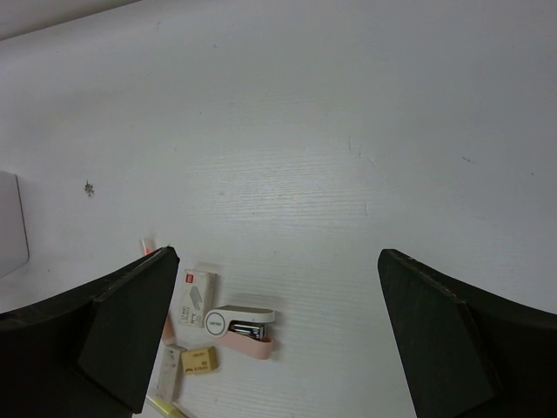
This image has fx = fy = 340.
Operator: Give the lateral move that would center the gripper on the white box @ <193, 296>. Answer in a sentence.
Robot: Centering the tool tip on the white box calls for a sideways translation of 3 inches to the left.
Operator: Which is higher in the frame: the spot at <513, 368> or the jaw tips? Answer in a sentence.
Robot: The jaw tips are higher in the frame.
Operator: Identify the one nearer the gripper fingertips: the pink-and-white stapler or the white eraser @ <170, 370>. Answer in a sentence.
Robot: The fingertips lie closer to one of the pink-and-white stapler and the white eraser @ <170, 370>: the pink-and-white stapler.
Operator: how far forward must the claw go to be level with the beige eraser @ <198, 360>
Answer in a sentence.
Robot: Along the tool axis, the beige eraser @ <198, 360> sits beyond the tool tip by 1 inch.
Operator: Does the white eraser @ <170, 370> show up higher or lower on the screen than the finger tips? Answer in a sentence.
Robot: In the picture, the white eraser @ <170, 370> appears lower than the finger tips.
